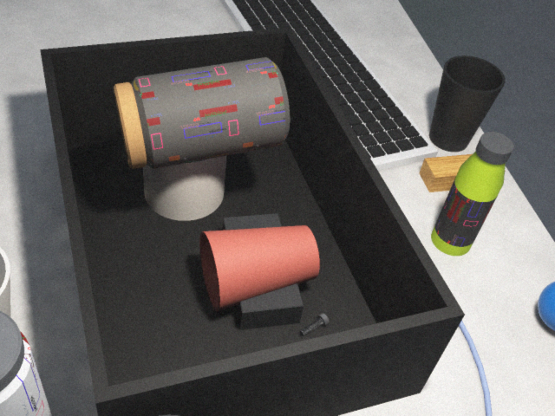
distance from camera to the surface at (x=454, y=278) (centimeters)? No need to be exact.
roughly 65 cm
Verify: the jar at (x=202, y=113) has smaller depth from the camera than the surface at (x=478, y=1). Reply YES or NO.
YES
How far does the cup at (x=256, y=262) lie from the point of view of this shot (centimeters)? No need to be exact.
roughly 55 cm
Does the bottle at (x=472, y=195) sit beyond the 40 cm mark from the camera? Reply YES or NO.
YES
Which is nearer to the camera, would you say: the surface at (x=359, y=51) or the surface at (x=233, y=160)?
the surface at (x=233, y=160)
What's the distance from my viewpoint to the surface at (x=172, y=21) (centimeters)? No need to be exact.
roughly 91 cm
